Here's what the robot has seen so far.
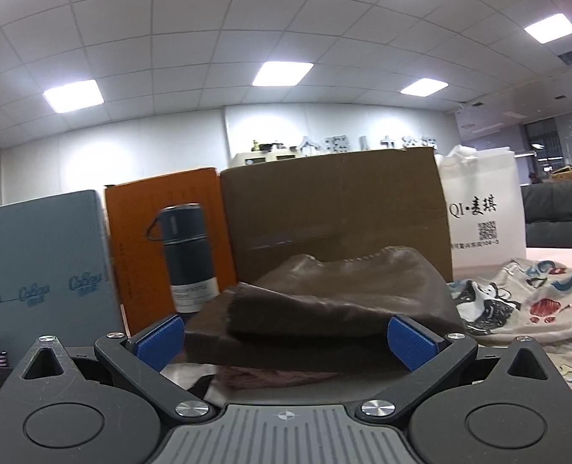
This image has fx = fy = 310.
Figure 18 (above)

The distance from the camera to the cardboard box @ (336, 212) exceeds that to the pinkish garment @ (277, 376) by 11.1 inches.
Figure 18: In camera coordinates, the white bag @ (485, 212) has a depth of 22.4 inches.
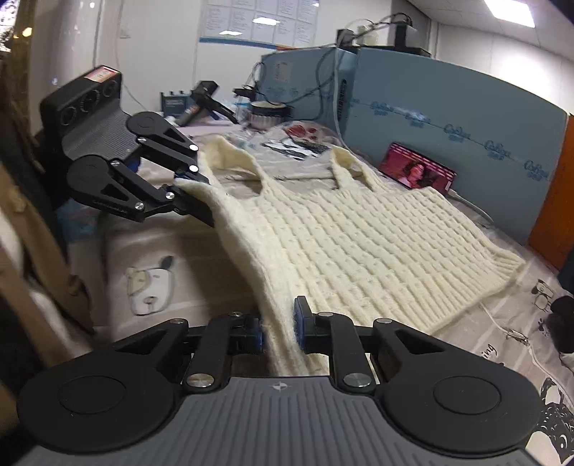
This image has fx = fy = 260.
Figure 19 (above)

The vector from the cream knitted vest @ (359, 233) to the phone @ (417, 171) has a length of 11.5 inches.
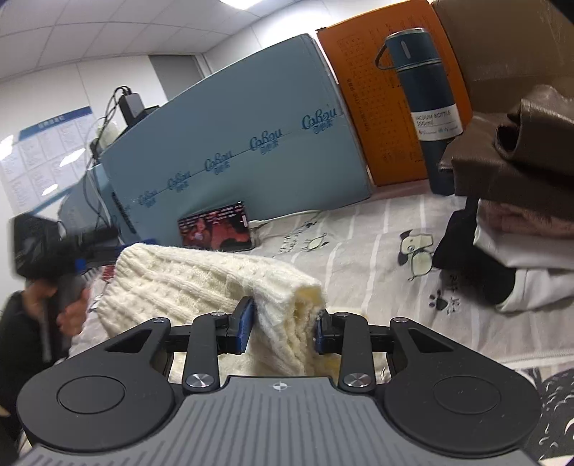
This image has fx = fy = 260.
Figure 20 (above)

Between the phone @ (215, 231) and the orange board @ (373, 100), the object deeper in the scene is the phone.
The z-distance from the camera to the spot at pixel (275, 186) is 16.5 inches.
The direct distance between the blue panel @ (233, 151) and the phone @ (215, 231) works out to 5.3 inches.
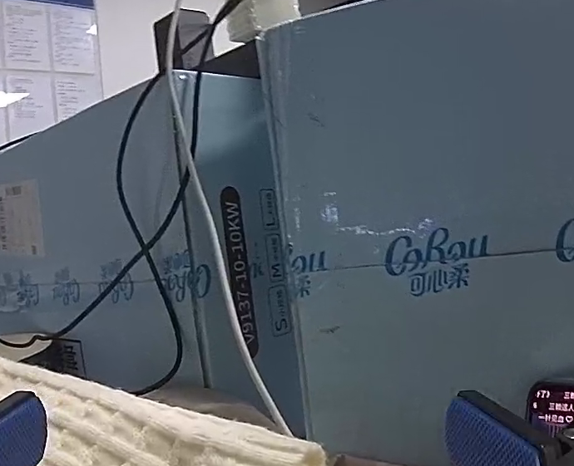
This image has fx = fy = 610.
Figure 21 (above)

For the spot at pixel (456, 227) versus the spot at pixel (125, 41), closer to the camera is the spot at pixel (456, 227).
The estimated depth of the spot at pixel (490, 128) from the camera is 11.2 inches.
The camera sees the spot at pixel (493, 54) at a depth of 11.1 inches.
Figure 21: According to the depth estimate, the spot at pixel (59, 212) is 20.2 inches from the camera.
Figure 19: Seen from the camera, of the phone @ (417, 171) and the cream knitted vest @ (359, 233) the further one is the phone.
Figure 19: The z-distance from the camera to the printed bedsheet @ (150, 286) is 7.3 inches.
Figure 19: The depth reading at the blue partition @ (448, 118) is 15.6 inches.
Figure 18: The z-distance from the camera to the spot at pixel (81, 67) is 85.0 inches.
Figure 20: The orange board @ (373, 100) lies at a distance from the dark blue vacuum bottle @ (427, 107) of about 4.5 inches.
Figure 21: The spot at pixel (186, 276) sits 15.6 inches from the camera.
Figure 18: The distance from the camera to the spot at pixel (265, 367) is 8.8 inches.
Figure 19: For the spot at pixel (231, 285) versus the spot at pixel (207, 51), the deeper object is the spot at pixel (207, 51).
